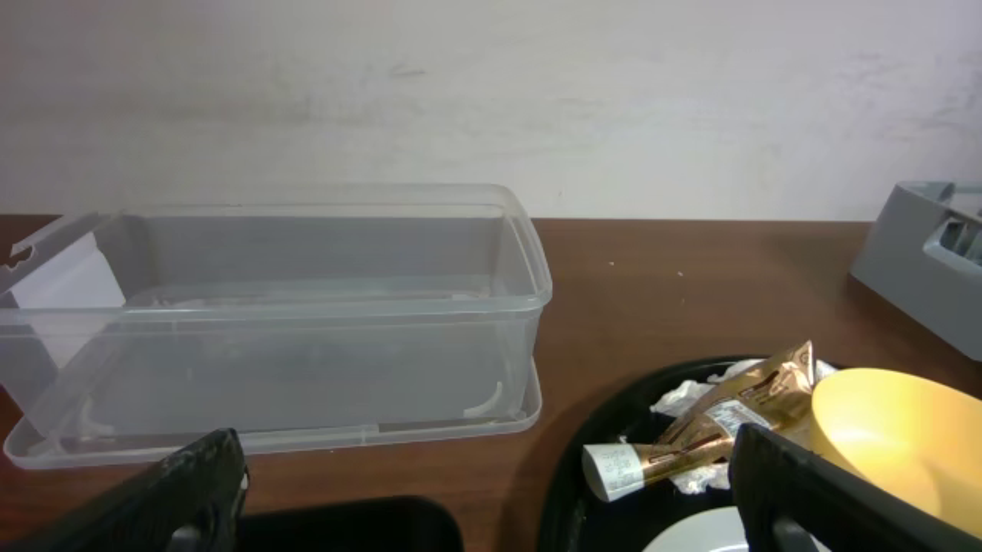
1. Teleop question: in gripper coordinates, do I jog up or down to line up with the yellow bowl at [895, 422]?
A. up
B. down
B.
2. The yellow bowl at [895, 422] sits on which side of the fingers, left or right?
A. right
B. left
A.
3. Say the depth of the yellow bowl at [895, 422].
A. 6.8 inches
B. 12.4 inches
B.
